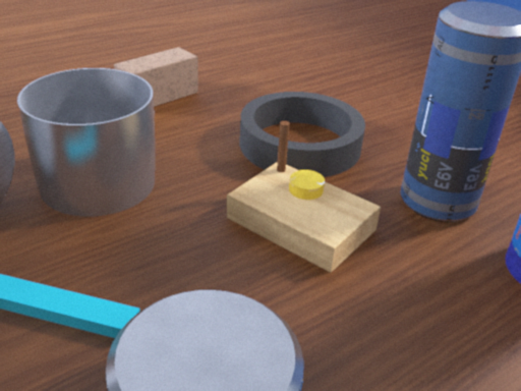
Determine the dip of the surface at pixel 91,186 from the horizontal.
87 degrees

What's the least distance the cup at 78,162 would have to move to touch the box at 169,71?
2.6 inches

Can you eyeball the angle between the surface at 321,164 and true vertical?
0 degrees

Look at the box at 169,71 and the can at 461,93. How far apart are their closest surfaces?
8.5 inches

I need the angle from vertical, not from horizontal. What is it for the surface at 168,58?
89 degrees

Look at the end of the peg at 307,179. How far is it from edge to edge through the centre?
0.9 inches

